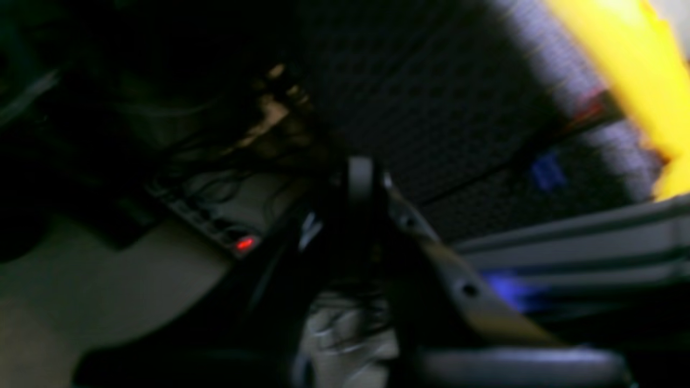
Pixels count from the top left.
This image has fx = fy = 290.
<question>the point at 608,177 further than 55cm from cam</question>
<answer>no</answer>
